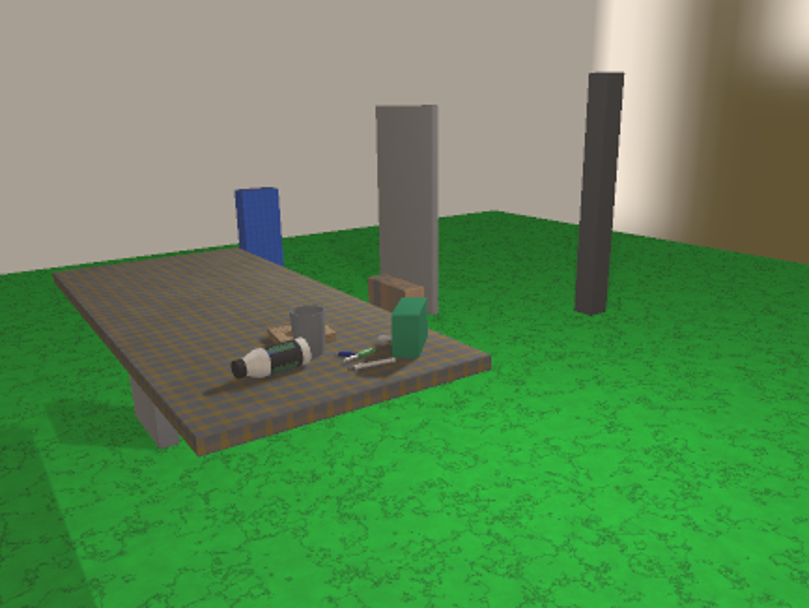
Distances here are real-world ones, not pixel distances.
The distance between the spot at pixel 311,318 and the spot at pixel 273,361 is 11.2 cm.
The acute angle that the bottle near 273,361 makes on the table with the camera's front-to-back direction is 50°.
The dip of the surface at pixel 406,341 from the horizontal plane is 90°.
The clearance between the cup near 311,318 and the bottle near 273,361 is 1.3 cm.
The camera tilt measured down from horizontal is 16°.
